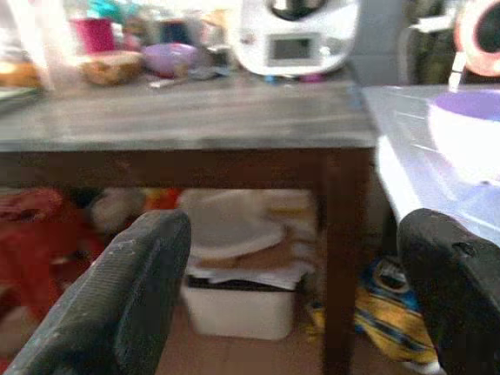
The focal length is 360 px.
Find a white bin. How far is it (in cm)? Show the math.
Pixel: (243, 313)
Endpoints: (187, 306), (292, 317)
Size in the image = √((292 - 187)² + (317 - 306)²) = 106 px
Physical size ≈ 29.4 cm
Distance = focal length × physical size / size in the image = 360 × 29.4 / 106 = 99.8 cm
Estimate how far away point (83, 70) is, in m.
0.841
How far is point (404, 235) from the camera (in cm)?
9.7
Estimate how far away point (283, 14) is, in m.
0.815
